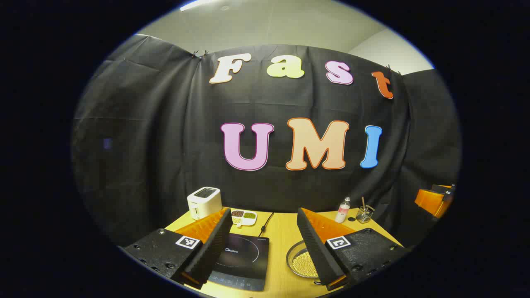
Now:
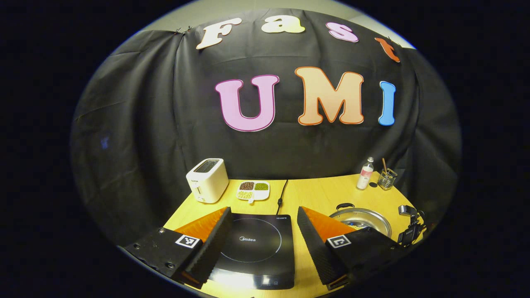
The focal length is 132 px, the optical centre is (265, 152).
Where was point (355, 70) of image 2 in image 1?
[342, 118]
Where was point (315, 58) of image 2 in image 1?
[307, 107]
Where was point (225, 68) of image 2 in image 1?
[231, 109]
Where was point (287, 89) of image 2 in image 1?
[280, 137]
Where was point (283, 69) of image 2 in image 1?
[279, 118]
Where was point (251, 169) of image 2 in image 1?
[243, 200]
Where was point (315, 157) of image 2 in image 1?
[298, 195]
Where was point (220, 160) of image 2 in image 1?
[217, 190]
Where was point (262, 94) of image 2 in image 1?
[259, 140]
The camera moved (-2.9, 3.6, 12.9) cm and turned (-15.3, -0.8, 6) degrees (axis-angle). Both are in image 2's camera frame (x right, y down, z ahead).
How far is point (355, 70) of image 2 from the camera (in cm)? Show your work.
Same point in image 1: (342, 118)
Lens distortion: too large to triangulate
Depth ~ 39.8 cm
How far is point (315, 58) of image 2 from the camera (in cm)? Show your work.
Same point in image 1: (307, 107)
Lens distortion: too large to triangulate
Depth ~ 44.0 cm
